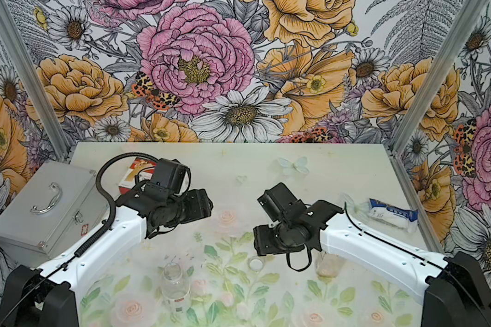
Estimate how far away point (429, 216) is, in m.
1.11
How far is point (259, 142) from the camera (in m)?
1.28
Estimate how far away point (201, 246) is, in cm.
99.2
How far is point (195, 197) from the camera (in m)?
0.77
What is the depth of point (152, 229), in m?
0.63
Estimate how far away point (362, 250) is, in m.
0.54
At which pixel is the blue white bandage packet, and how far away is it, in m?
(377, 208), 1.041 m
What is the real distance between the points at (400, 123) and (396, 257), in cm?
85.4
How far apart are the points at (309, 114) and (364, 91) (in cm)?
18.0
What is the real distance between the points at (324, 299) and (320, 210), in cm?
38.2
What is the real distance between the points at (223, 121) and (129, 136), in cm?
33.9
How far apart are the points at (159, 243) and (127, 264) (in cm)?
10.4
